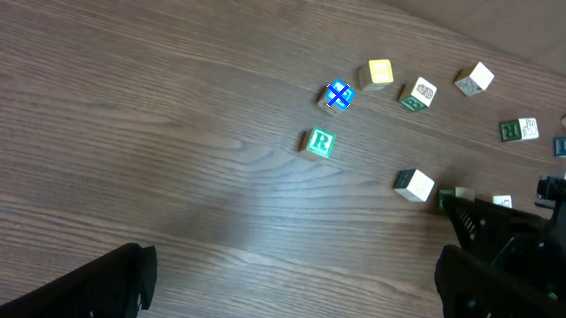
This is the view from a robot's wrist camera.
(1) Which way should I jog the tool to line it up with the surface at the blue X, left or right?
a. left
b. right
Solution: b
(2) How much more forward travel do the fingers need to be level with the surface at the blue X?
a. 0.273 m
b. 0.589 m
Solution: a
